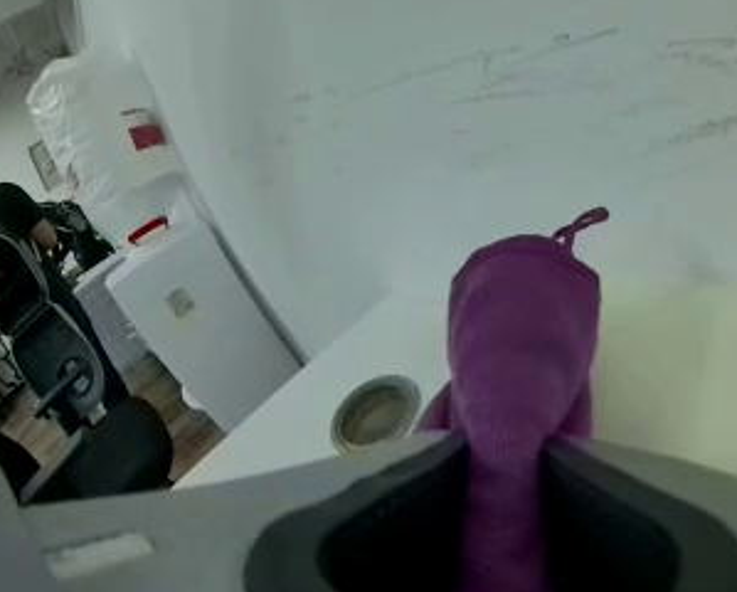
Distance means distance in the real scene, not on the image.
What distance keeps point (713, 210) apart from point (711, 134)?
3.4 cm

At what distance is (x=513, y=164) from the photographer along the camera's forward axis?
0.583 feet

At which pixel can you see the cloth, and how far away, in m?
(513, 368), 0.100 m

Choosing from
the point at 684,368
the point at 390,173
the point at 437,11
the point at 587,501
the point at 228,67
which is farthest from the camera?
the point at 228,67

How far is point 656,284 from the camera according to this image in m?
0.147

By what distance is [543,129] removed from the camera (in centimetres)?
15.1

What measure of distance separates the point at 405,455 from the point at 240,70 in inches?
16.66

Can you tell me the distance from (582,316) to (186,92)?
708 mm

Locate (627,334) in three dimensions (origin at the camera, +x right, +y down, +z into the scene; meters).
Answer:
(0.119, 0.021, 0.147)

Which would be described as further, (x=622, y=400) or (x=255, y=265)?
(x=255, y=265)

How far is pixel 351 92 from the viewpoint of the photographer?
0.818 feet

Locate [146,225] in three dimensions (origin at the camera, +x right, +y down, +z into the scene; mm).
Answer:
(-574, -164, 944)

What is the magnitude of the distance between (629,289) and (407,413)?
0.162 meters

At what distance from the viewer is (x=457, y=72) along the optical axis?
0.561 ft

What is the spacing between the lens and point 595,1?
0.320 ft

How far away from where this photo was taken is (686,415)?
105mm

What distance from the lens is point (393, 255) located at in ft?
1.114

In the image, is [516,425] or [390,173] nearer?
[516,425]
